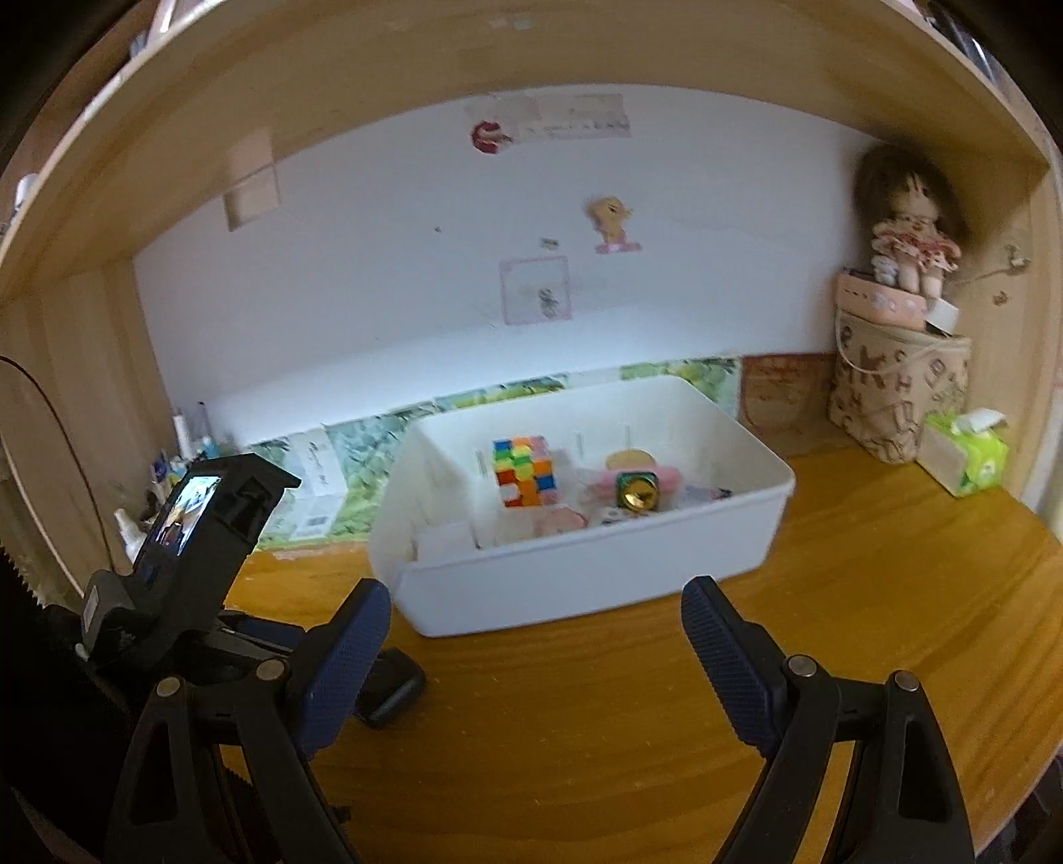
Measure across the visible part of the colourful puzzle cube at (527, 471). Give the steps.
Actual span ≈ 5.5 cm
Endpoints: (496, 478), (552, 466)
Span in the image = √((552 − 496)² + (478 − 466)²) = 57 px
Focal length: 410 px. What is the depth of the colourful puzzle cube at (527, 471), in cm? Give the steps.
Distance from the camera = focal length × actual span ÷ span in the image = 410 × 5.5 ÷ 57 = 39.6 cm
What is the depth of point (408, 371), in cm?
44.1
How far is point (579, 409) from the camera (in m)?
0.460
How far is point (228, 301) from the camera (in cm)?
37.1
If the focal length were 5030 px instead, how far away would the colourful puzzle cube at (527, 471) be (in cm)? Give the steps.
Distance from the camera = focal length × actual span ÷ span in the image = 5030 × 5.5 ÷ 57 = 485.4 cm
